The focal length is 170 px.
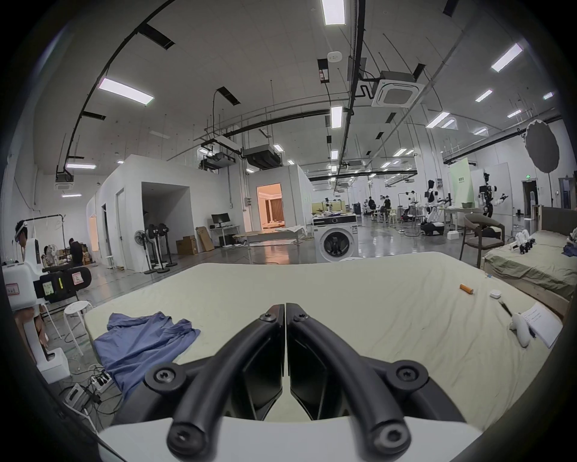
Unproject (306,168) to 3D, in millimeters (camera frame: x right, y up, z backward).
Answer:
(963, 3476, -8999)

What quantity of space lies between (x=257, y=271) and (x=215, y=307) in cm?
50.5

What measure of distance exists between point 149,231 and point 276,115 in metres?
6.294

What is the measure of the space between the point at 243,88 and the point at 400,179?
812.4cm

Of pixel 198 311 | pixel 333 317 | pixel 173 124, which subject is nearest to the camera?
pixel 333 317

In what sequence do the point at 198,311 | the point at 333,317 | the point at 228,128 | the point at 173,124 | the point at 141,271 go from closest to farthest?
the point at 333,317
the point at 198,311
the point at 141,271
the point at 173,124
the point at 228,128

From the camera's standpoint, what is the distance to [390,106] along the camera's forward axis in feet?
9.318

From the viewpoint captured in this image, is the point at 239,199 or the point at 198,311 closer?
the point at 198,311

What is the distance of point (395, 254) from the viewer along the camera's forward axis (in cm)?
286.5

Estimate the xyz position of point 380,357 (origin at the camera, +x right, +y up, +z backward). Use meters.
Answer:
(0.225, -0.309, -0.304)

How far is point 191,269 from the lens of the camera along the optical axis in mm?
1279

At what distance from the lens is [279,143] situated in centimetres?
882.6

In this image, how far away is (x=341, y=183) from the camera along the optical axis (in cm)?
810.9

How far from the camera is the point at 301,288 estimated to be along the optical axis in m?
0.803

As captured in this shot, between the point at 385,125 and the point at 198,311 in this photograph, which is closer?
the point at 198,311

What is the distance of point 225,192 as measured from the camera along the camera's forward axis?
23.055 ft

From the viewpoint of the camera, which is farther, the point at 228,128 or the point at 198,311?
the point at 228,128

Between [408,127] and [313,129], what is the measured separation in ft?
15.584

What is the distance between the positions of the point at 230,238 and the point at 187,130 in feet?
17.499

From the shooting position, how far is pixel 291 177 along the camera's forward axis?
7.207 m

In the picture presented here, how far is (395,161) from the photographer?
7307 millimetres

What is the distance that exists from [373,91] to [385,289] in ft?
13.482

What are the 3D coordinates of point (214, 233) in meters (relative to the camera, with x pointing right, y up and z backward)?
(-2.876, -0.088, -6.256)
